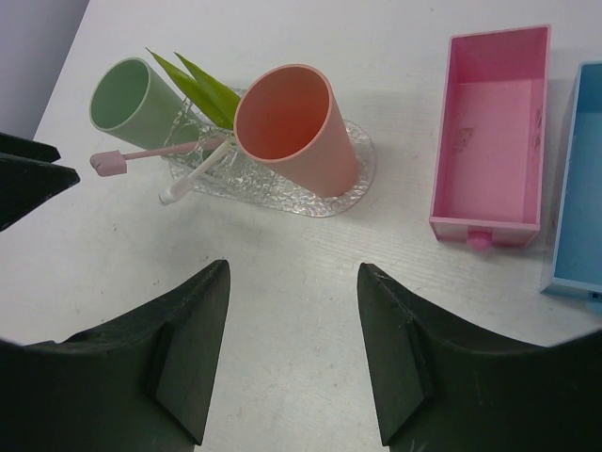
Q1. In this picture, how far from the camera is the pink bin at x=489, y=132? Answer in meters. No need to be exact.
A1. Its depth is about 0.35 meters.

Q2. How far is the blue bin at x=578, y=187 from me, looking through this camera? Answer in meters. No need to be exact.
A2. 0.31 meters from the camera.

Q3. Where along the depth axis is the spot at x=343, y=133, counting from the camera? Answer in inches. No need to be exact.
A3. The depth is 12 inches.

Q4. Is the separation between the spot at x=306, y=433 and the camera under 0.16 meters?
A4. No

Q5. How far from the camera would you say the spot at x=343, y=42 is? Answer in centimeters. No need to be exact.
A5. 45 centimeters.

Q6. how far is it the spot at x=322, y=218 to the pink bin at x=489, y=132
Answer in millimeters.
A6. The distance is about 184 millimeters.

